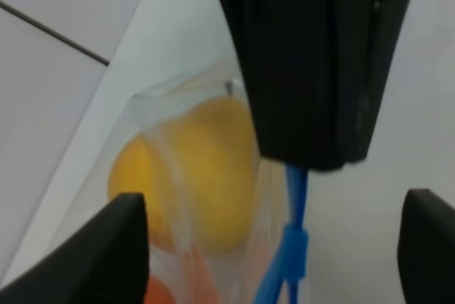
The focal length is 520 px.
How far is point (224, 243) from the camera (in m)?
0.273
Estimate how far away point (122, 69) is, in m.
0.488
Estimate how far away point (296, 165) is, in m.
0.114
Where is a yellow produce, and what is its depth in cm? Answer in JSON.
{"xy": [210, 154], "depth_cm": 26.2}
